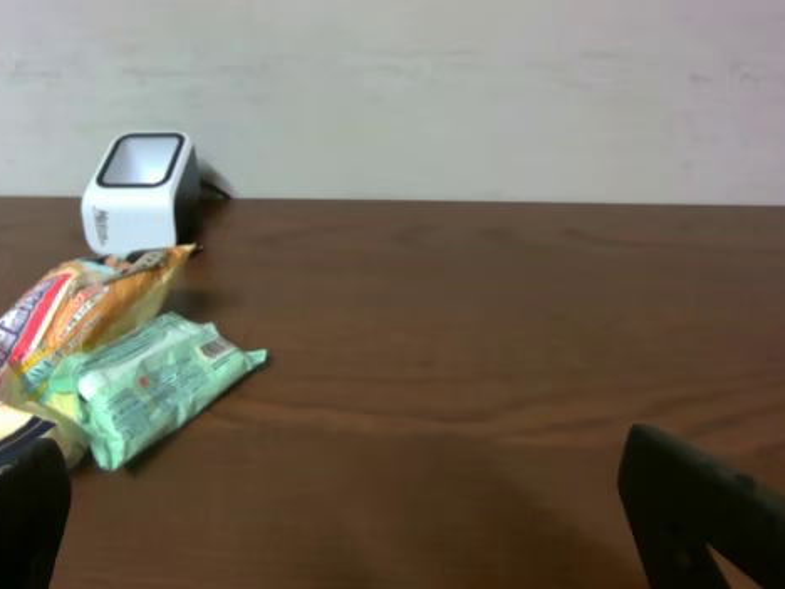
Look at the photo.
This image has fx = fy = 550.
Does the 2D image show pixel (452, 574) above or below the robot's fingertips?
Pixel (452, 574) appears below the robot's fingertips in the 2D image.

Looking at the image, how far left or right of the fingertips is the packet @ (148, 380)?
About 10.7 cm to the left, I think.

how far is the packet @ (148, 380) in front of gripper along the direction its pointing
Close to 18.9 cm.

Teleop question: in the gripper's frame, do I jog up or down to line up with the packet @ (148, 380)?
Go down.

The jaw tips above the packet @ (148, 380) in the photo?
No.

